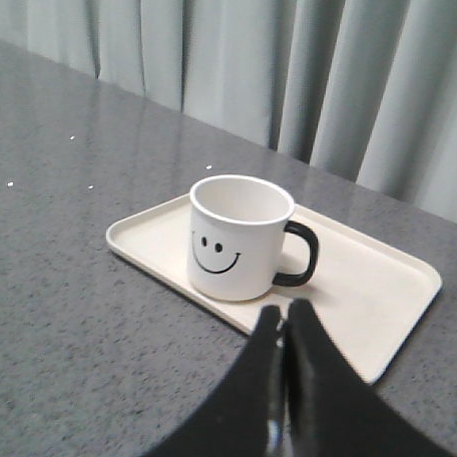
estimated width of the mug (m)	0.111
